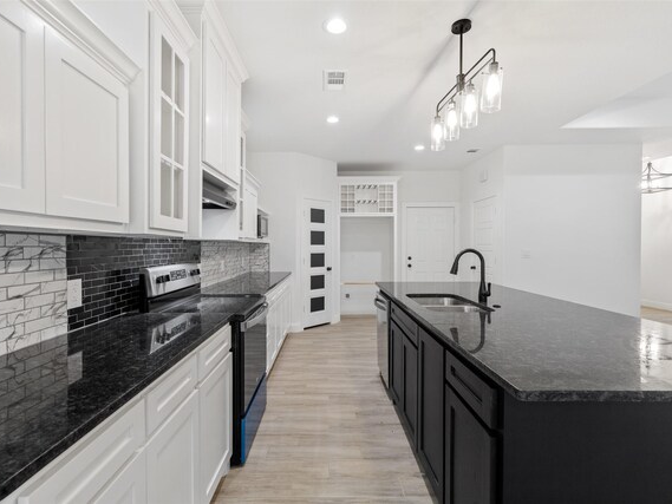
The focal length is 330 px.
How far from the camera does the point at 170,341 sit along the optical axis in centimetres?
134

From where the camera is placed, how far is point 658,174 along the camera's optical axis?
22.3 feet

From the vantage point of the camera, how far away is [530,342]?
1.31 meters

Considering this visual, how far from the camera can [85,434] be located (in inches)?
28.7

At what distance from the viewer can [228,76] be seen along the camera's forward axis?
2355mm

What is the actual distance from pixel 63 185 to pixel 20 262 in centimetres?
46

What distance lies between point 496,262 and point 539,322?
3762 mm

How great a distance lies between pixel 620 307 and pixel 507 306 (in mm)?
4292

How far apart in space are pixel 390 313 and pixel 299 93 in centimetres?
218

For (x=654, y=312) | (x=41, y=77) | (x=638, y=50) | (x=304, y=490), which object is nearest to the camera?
(x=41, y=77)

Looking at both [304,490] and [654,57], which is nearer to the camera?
[304,490]

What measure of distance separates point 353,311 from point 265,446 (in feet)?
13.9

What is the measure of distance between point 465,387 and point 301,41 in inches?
92.5

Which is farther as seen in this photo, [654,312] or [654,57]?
[654,312]

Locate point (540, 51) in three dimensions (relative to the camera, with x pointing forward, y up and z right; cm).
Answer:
(249, 148, 150)

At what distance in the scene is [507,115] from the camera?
374cm

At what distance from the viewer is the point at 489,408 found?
1069 millimetres

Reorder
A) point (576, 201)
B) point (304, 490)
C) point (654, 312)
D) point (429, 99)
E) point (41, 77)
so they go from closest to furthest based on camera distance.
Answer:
point (41, 77) → point (304, 490) → point (429, 99) → point (576, 201) → point (654, 312)

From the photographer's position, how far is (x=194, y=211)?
1.90 metres

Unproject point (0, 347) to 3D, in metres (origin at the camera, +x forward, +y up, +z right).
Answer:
(1.10, -0.33, -1.17)

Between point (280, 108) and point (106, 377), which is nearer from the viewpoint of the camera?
point (106, 377)

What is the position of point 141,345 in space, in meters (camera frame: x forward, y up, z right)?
(1.30, -0.38, -0.79)

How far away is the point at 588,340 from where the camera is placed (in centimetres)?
135
